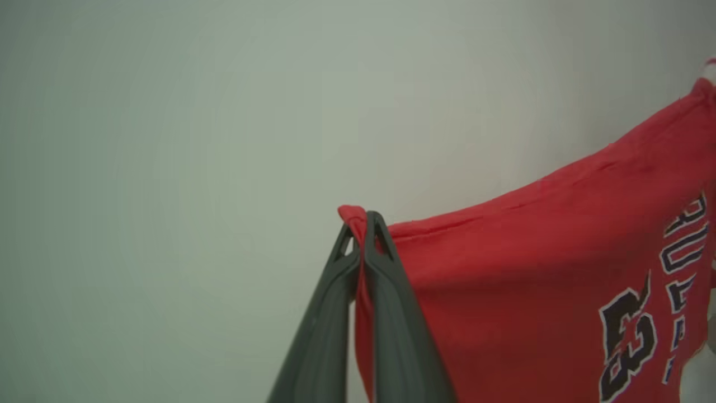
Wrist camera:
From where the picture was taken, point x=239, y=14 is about 0.394 m away.
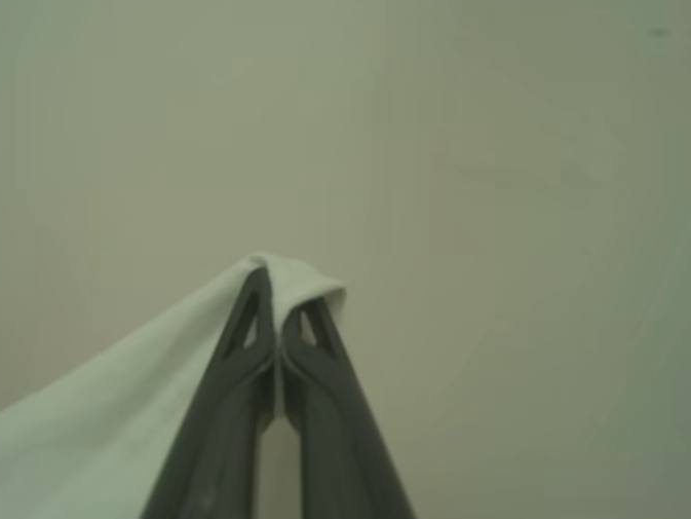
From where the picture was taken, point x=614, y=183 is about 0.308 m away.
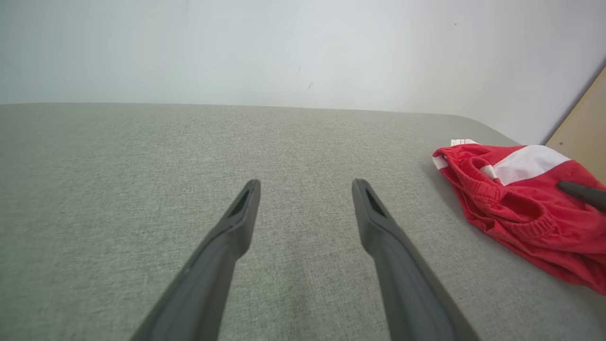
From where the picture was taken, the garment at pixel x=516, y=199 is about 0.212 m away.
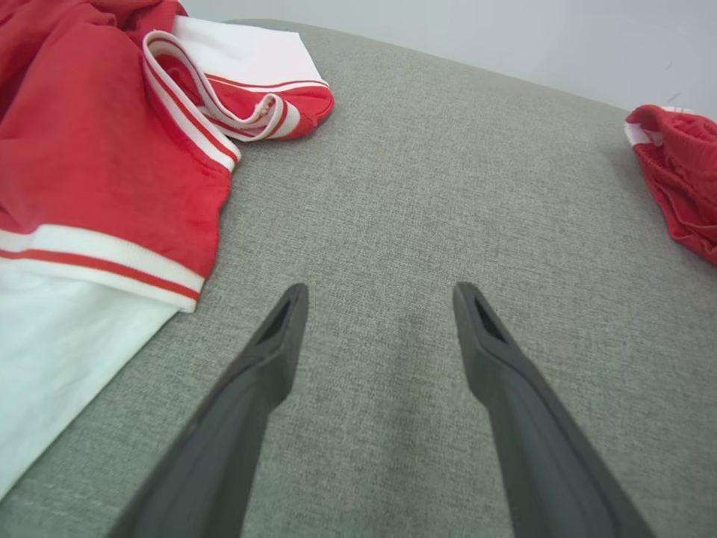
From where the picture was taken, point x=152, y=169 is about 0.160 m away.
